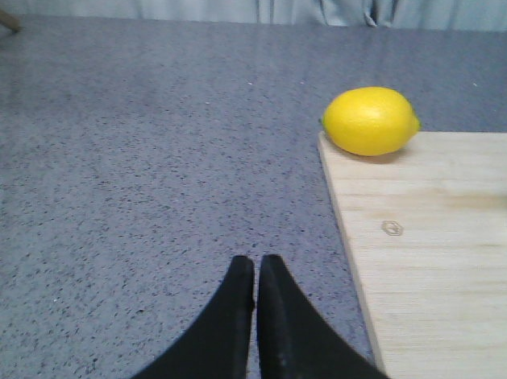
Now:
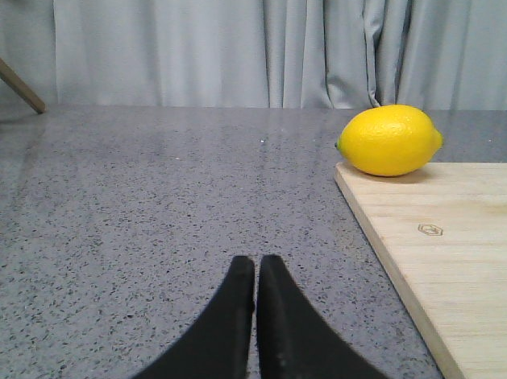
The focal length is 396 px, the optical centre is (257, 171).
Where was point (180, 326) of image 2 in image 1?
[182, 321]
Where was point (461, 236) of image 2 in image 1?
[415, 234]
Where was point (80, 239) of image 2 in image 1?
[88, 223]
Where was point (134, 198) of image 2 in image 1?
[130, 169]
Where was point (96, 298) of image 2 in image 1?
[111, 291]
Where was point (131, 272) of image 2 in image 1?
[137, 263]
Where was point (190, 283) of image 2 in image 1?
[187, 276]
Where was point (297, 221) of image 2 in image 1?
[279, 203]
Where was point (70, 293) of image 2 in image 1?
[89, 286]
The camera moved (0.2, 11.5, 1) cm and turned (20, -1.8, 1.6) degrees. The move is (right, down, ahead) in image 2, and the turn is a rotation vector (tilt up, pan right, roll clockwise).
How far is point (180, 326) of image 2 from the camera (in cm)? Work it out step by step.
Match in image 1: (182, 321)
Lens distortion: small
With the camera's turn undone = (182, 321) rotated by (-20, 1.8, -1.6) degrees = (186, 513)
Parallax in y = 513 - 326 = 187 px
Pixels from centre = 513 - 171 = 342 px
Depth = (focal length * move down - pixels from centre * move ahead) / parallax = (396 * 11.5 - 342 * 1) / 187 = (4554 - 342) / 187 = 4212 / 187 = 22.5 cm
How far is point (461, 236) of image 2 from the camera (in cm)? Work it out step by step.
Match in image 1: (415, 234)
Lens distortion: small
With the camera's turn undone = (415, 234) rotated by (-20, 1.8, -1.6) degrees = (455, 387)
Parallax in y = 387 - 236 = 151 px
Pixels from centre = 387 - 171 = 216 px
Depth = (focal length * move down - pixels from centre * move ahead) / parallax = (396 * 11.5 - 216 * 1) / 151 = (4554 - 216) / 151 = 4338 / 151 = 28.7 cm
